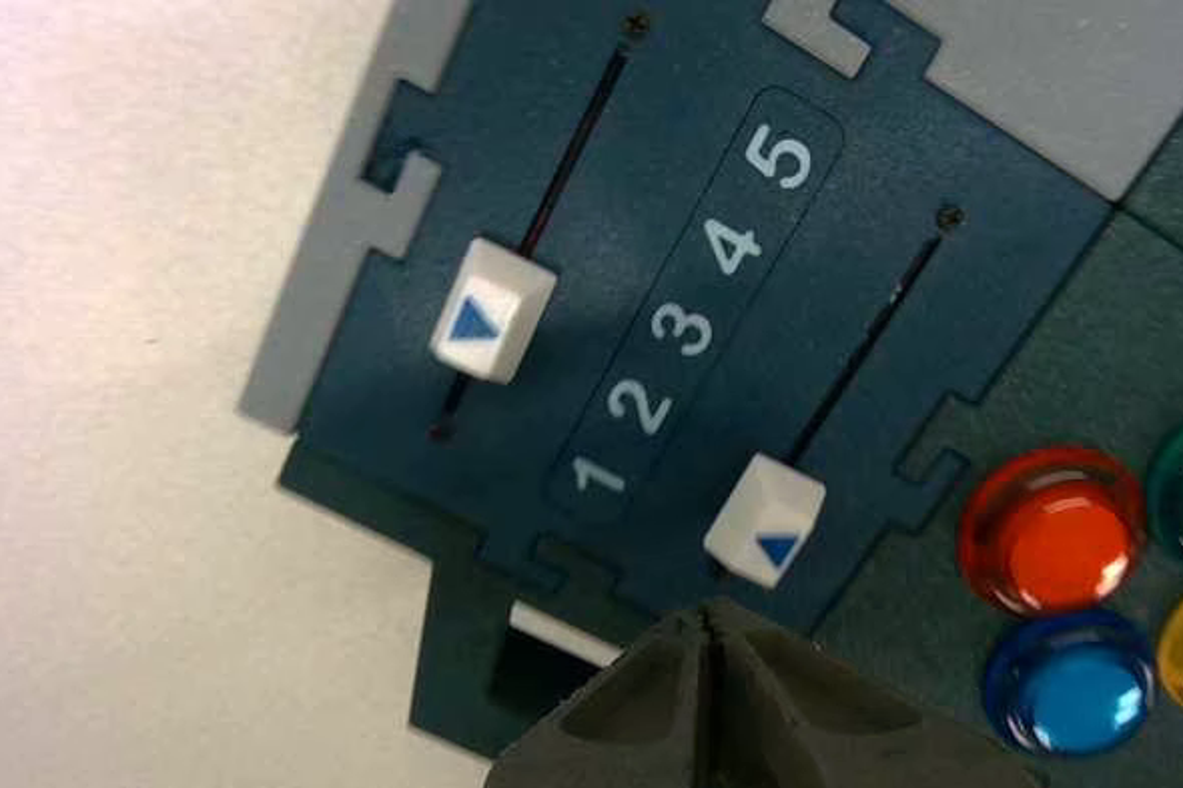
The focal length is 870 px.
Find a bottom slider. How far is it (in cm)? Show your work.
Position in the image: (764, 516)
Opposite edges: (733, 574), (796, 472)
Apparent size = sqrt((796 - 733)**2 + (574 - 472)**2) = 120 px
Real size ~ 2.0 cm
Depth = focal length * real size / apparent size = 870 * 2.0 / 120 = 14.5 cm
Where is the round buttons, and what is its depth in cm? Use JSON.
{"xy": [1053, 534], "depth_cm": 14.9}
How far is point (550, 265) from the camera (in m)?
0.140
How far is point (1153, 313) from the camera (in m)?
0.142
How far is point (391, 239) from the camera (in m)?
0.138
